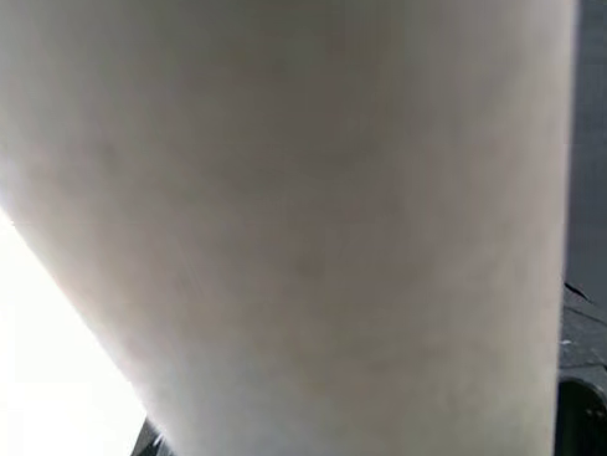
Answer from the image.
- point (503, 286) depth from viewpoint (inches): 2
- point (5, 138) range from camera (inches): 2
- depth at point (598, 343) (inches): 3
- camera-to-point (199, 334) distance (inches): 2
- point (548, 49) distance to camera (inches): 2
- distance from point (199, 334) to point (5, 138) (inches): 1
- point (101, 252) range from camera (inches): 2
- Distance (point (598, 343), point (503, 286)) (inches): 1
